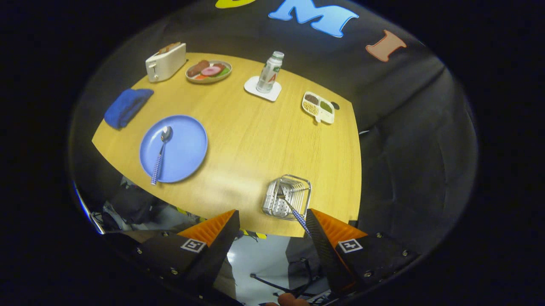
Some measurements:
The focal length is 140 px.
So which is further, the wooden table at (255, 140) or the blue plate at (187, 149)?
wooden table
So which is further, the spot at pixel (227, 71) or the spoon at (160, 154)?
spot at pixel (227, 71)
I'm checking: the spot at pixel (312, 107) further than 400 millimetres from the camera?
yes
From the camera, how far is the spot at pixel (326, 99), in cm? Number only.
61.4
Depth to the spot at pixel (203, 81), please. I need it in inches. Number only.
15.6
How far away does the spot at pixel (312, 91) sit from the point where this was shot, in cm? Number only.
59.6
